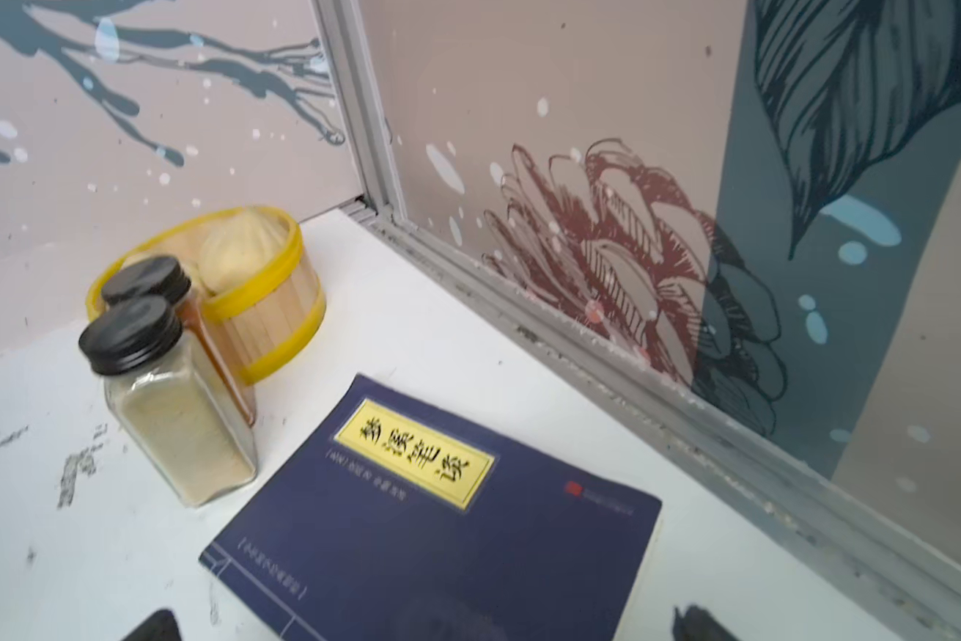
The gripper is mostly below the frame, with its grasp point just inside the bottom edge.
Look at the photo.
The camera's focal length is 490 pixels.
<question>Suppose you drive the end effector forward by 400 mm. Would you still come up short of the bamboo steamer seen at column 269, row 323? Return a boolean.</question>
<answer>False</answer>
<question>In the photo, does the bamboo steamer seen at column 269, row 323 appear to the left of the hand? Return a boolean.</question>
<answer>True</answer>
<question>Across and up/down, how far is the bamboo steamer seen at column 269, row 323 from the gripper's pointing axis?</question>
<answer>114 mm left; 49 mm down</answer>
